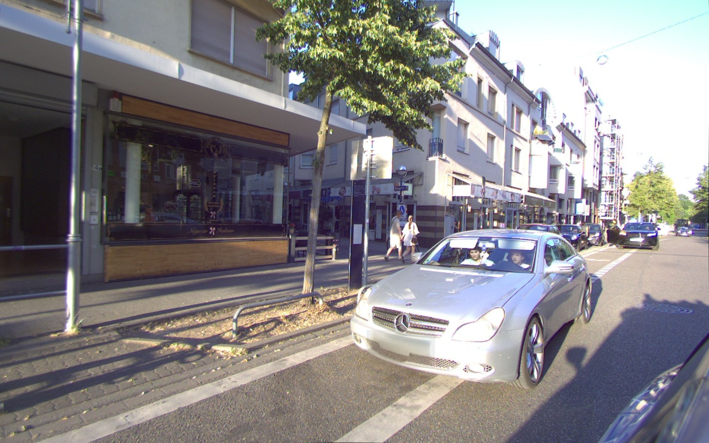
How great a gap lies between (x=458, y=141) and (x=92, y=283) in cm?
1661

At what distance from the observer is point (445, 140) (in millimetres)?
17875

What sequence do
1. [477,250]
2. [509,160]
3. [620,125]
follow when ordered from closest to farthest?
[477,250] < [509,160] < [620,125]

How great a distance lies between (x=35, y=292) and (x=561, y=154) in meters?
37.0

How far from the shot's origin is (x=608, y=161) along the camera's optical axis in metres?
54.3

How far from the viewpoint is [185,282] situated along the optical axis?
7475 millimetres

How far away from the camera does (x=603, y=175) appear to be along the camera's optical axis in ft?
180

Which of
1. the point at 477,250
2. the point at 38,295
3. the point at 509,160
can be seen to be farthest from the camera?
the point at 509,160

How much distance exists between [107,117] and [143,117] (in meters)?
0.78

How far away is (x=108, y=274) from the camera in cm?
719

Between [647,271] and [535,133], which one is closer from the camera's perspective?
[647,271]

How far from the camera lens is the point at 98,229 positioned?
7.15 meters

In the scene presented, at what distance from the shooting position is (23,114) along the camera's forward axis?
7.74 meters

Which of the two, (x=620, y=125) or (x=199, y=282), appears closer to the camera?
(x=199, y=282)

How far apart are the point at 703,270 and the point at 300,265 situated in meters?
12.2

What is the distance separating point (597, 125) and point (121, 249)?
5217cm

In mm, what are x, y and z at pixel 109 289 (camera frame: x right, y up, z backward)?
(-4332, -1256, -6623)

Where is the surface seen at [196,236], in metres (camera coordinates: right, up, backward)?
(-3.57, -0.43, -8.53)

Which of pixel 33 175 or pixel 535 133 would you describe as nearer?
pixel 33 175

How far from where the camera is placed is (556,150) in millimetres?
33165

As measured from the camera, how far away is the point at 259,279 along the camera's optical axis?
26.9 ft

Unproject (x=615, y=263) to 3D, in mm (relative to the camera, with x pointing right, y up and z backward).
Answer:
(9650, -1600, -13308)

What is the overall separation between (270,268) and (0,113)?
648 centimetres
